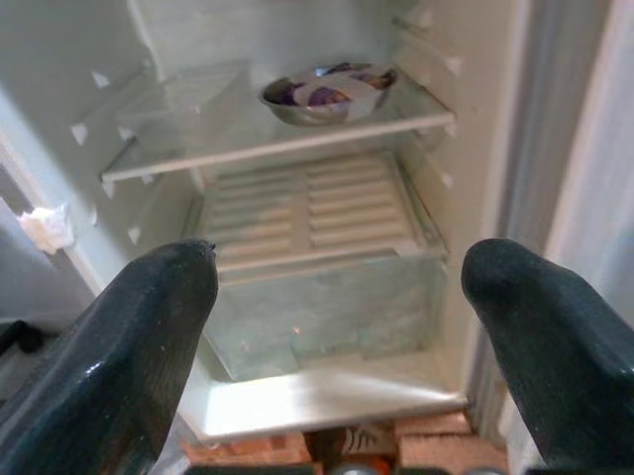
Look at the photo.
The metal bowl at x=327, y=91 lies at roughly 44 cm from the camera.
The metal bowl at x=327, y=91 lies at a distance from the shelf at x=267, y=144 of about 9 cm.
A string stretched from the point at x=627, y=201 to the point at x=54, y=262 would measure 46 cm.
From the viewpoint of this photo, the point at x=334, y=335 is 63 cm away.
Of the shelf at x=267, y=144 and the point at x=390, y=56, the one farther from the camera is the point at x=390, y=56.
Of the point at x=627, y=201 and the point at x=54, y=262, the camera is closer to the point at x=627, y=201.
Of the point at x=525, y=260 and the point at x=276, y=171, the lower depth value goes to the point at x=525, y=260.
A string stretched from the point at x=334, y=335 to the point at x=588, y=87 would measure 49 cm.
